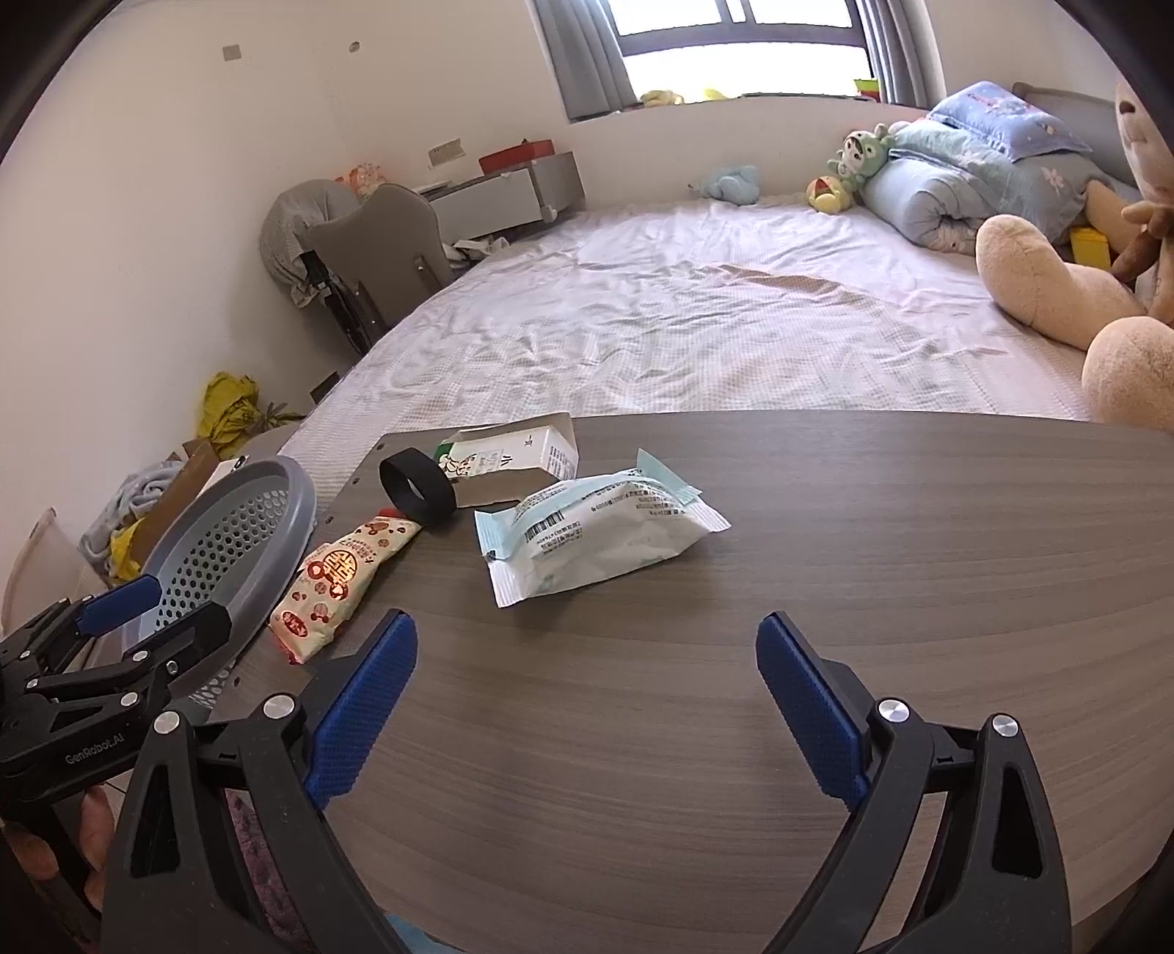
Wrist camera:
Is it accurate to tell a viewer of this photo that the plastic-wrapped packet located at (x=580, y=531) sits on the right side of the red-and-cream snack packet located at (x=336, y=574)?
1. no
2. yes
2. yes
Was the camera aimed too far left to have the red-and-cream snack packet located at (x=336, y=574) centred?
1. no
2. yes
1. no
